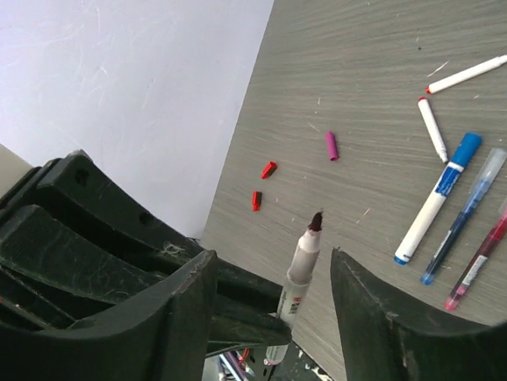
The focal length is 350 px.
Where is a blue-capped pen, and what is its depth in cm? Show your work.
Pixel: (497, 155)
Opposite edges: (424, 282), (501, 149)
Span in the image = √((501 − 424)² + (282 − 149)²) = 154 px
Actual span ≈ 13.9 cm
Depth = focal length × actual span / span in the image = 350 × 13.9 / 154 = 31.6 cm
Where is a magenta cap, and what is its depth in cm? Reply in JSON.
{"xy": [330, 138], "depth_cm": 47.5}
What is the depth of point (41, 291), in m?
0.131
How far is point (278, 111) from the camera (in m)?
0.605
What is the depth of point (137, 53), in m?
0.636
